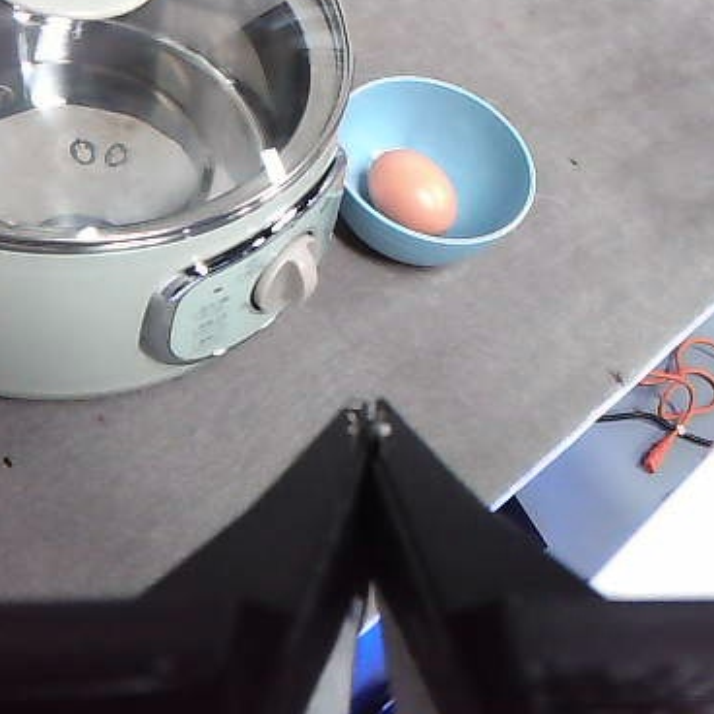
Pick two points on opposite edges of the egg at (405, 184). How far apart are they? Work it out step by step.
Physical size ≈ 5.7 cm
Edges: (373, 163), (455, 218)
Size in the image = √((455 − 373)² + (218 − 163)²) = 99 px
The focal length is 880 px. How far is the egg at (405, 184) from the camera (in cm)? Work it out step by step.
Distance from the camera = focal length × physical size / size in the image = 880 × 5.7 / 99 = 50.7 cm
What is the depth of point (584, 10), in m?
0.683
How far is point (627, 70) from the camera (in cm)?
65.2
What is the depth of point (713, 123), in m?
0.641
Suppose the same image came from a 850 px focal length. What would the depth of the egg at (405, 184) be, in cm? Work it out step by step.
Distance from the camera = focal length × physical size / size in the image = 850 × 5.7 / 99 = 48.9 cm
